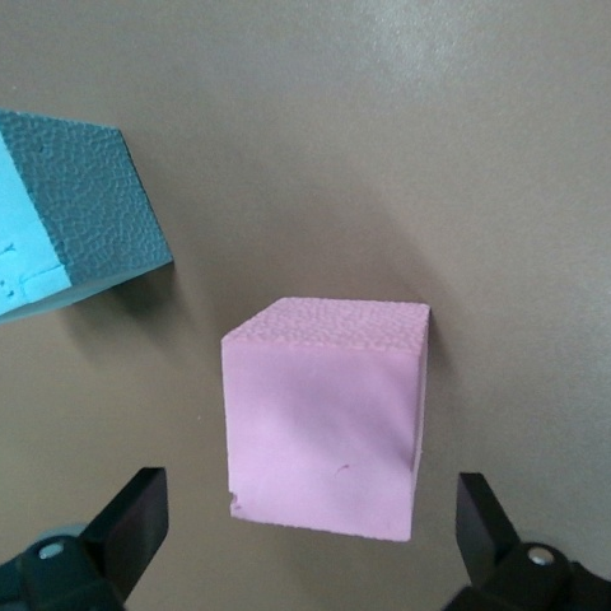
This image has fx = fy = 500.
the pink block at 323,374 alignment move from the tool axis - right 0.5 cm, then up 4.5 cm
